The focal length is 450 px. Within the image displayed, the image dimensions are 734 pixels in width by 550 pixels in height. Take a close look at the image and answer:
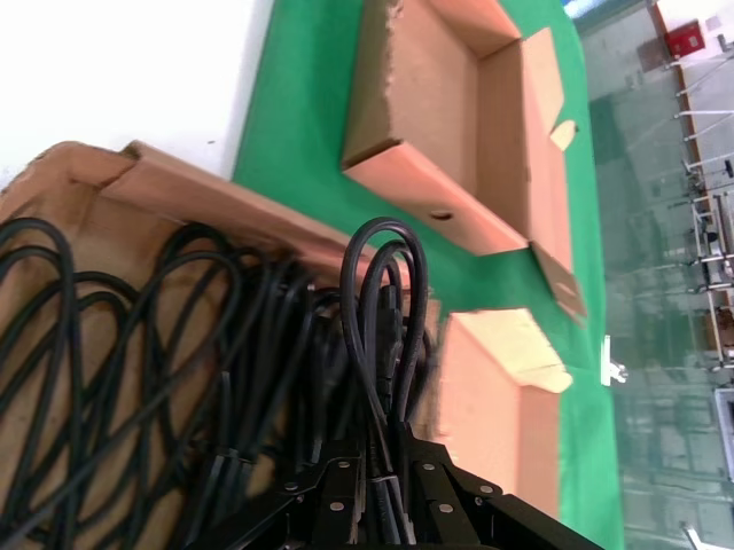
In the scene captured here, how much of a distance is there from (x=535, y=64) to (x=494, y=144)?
141 mm

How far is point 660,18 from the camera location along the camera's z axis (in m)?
5.462

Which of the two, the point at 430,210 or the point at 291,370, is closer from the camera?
the point at 291,370

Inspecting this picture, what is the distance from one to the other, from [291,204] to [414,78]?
20.4 cm

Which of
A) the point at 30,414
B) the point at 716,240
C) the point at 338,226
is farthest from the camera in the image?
the point at 716,240

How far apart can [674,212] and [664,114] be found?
133.3 centimetres

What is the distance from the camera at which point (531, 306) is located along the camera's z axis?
0.478 meters

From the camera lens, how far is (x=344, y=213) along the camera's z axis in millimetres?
309

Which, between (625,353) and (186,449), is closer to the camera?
(186,449)

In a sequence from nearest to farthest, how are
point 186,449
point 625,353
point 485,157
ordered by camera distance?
point 186,449
point 485,157
point 625,353

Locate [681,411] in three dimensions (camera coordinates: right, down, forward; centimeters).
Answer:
(232.5, 100.6, 330.4)

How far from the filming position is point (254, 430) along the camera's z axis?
203 millimetres

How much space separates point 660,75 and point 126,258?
21.438 feet

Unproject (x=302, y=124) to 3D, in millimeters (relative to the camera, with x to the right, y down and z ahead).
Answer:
(-44, -100, 295)

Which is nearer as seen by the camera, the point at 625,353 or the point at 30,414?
the point at 30,414

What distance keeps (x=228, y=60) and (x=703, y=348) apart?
4953 mm

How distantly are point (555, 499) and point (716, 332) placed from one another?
16.213ft

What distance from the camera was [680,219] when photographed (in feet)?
14.831

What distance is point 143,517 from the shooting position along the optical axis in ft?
0.587

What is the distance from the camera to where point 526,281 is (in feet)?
1.576

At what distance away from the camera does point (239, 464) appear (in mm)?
192

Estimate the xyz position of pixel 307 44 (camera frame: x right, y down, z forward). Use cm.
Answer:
(-4.3, -16.3, 31.2)

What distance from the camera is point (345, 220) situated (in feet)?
1.011
